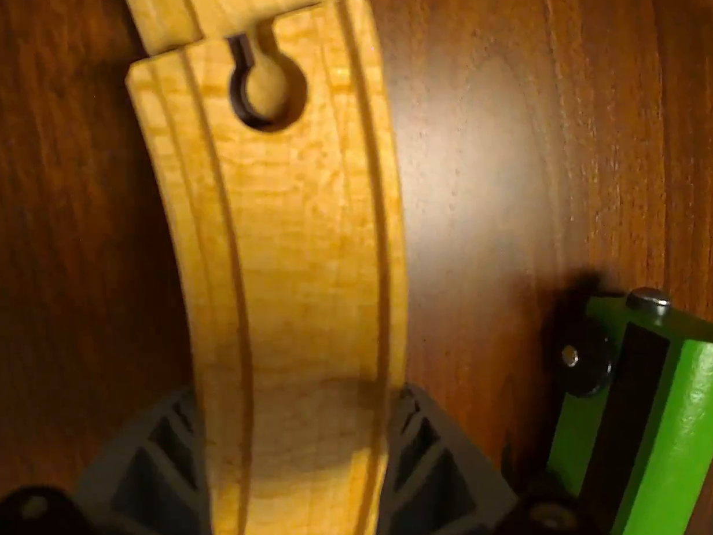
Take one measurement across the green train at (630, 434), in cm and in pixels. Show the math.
Actual size ≈ 3.6 cm
Endpoints: (560, 408), (710, 464)
Size in pixels = √((710 - 560)² + (464 - 408)²) = 160 px
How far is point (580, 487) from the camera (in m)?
0.13
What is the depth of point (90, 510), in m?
0.07
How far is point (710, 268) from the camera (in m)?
0.15
